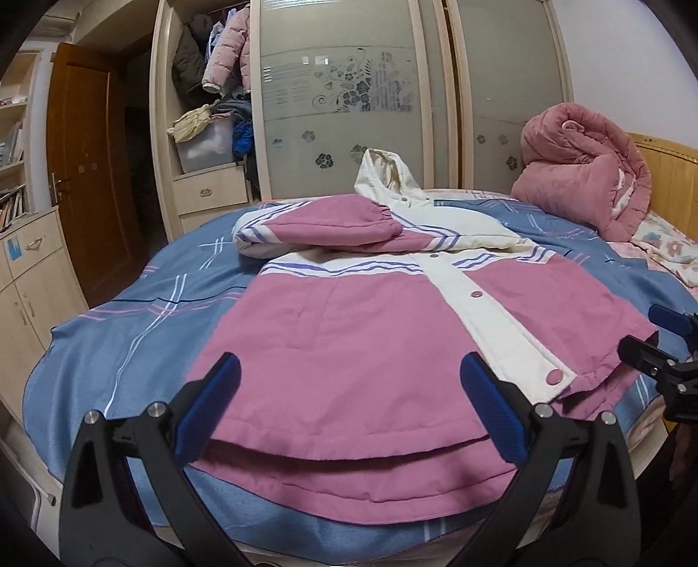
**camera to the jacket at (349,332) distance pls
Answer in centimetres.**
Somewhere near 24.4 cm.

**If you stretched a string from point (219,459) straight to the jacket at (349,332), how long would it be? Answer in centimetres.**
About 16.1 cm, straight-line.

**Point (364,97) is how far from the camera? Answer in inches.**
Roughly 39.7 in.

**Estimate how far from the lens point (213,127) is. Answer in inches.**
41.6 in or so.

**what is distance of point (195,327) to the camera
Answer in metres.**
Looks like 0.278 m.

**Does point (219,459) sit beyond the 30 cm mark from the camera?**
No

